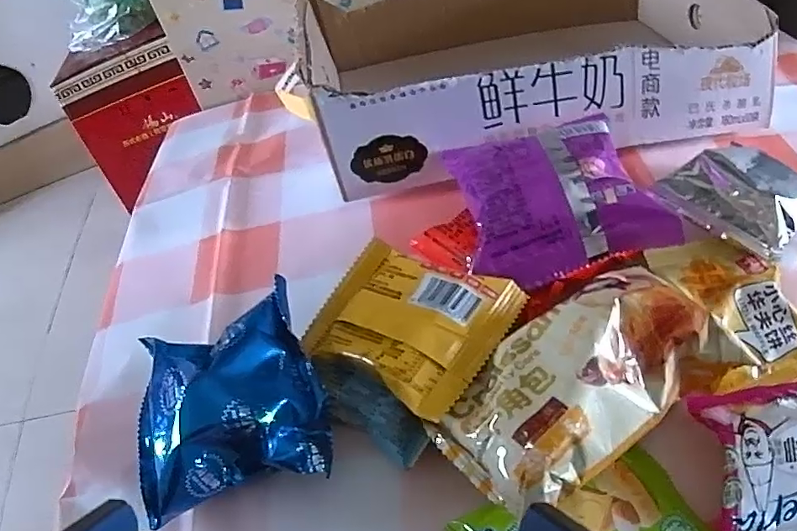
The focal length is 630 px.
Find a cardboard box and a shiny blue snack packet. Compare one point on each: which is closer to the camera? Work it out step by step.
Cardboard box: at (549, 18), depth ≈ 43.6 cm
Shiny blue snack packet: at (232, 412), depth ≈ 23.4 cm
Depths: 23.4 < 43.6
Closer to the camera: shiny blue snack packet
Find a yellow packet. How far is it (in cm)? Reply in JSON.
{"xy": [395, 317], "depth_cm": 24.9}
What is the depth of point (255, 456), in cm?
24.6
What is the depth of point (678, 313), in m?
0.202
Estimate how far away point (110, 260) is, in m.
0.901
